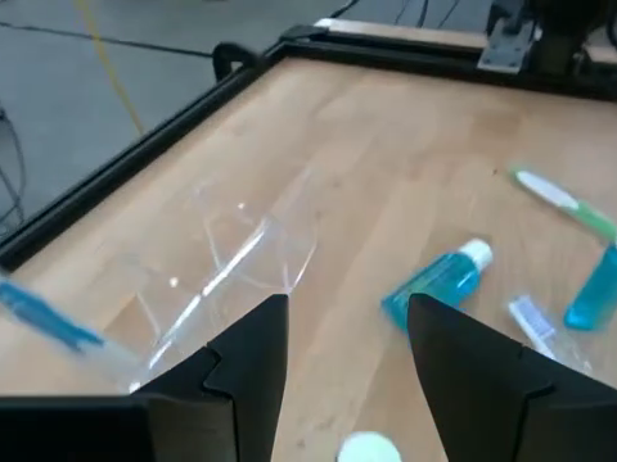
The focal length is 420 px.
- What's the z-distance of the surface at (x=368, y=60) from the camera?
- 58.2 cm.
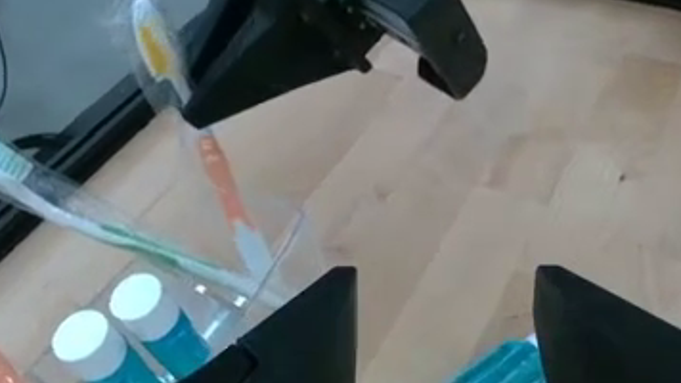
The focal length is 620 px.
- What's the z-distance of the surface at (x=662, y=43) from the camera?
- 44.5 cm.
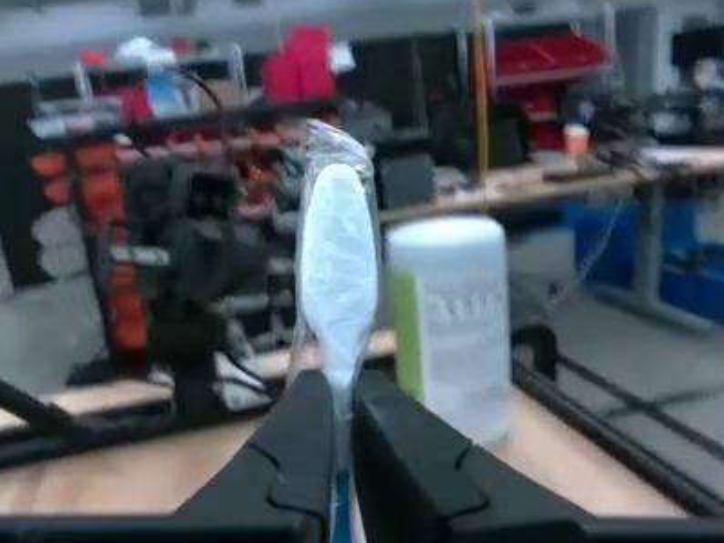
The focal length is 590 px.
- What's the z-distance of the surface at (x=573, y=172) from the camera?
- 264.7 cm.
